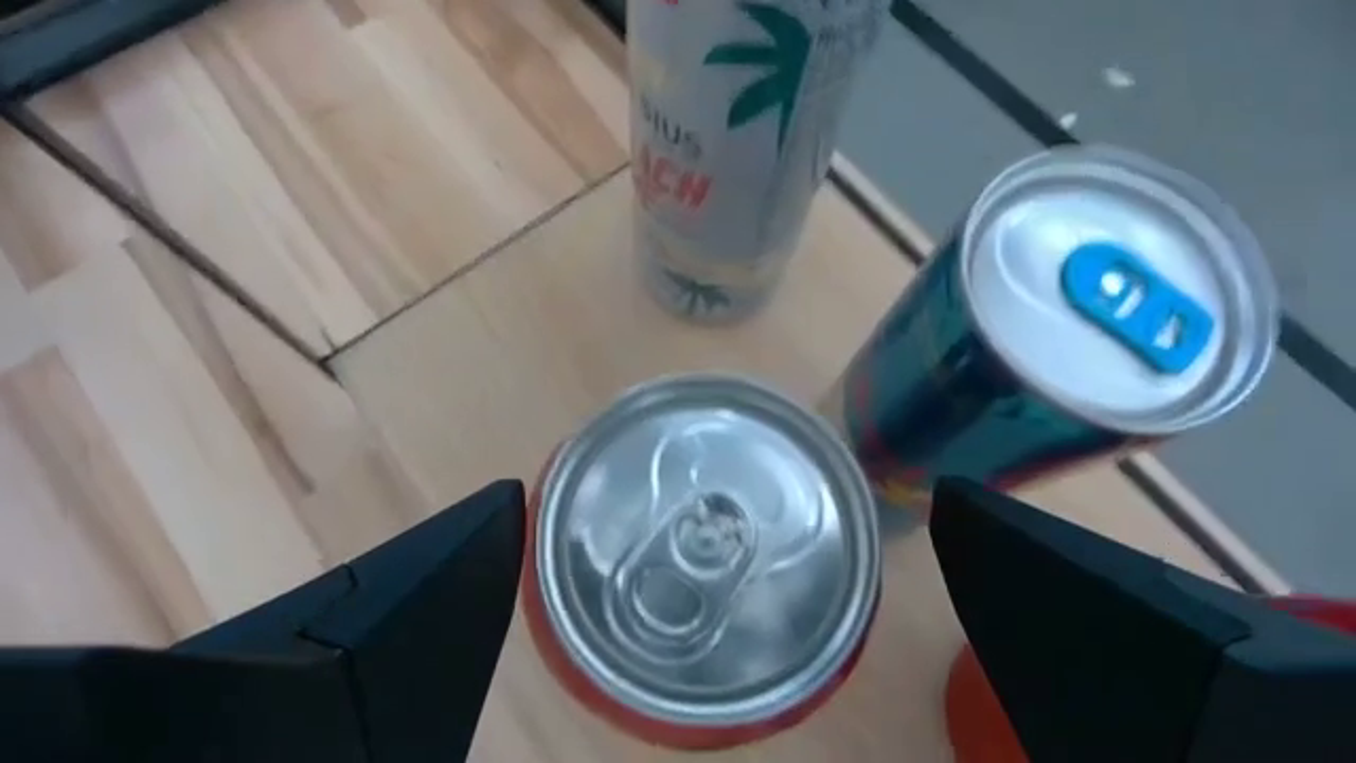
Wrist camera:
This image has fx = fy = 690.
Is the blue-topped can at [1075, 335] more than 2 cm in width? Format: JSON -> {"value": true}
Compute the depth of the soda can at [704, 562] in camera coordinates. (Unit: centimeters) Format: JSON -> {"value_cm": 11.0}
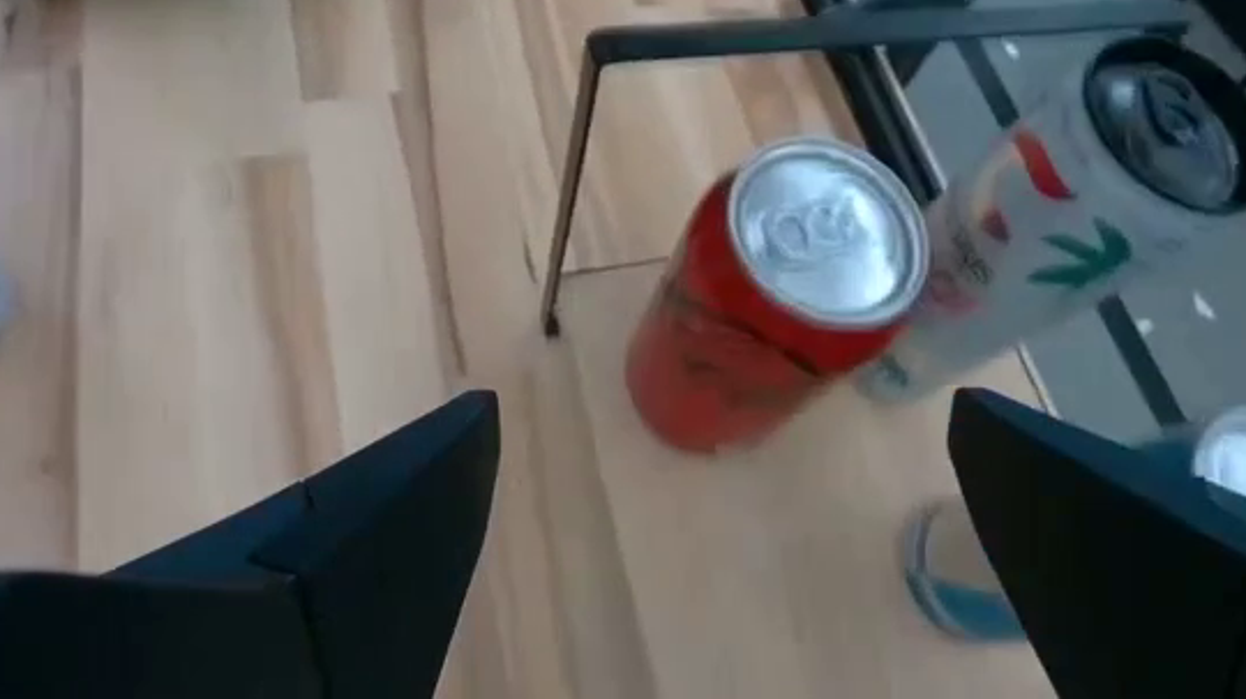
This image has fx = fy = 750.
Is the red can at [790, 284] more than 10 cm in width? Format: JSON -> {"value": false}
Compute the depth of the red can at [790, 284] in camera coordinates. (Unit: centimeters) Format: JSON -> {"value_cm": 18.2}
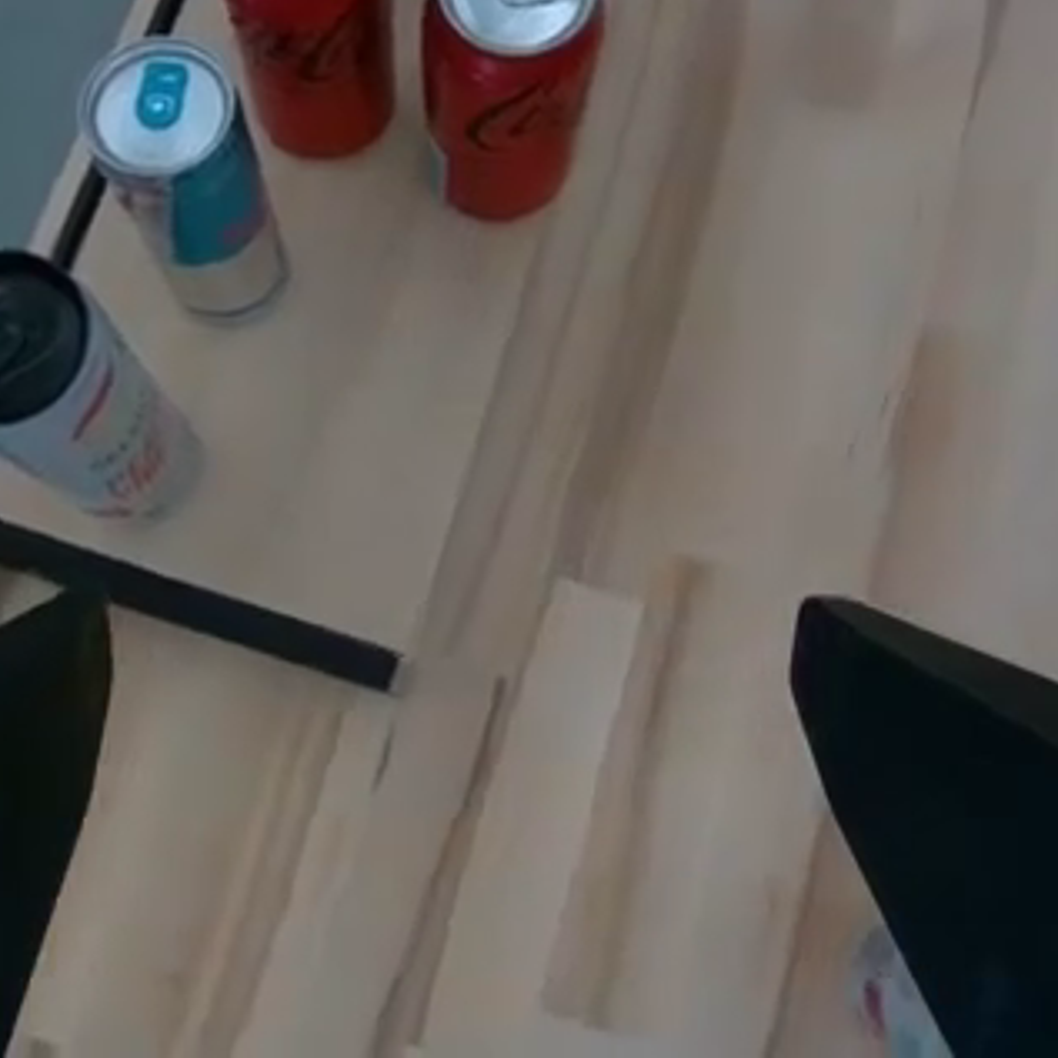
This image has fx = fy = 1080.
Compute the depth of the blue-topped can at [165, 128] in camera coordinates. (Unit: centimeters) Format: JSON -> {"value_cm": 35.2}
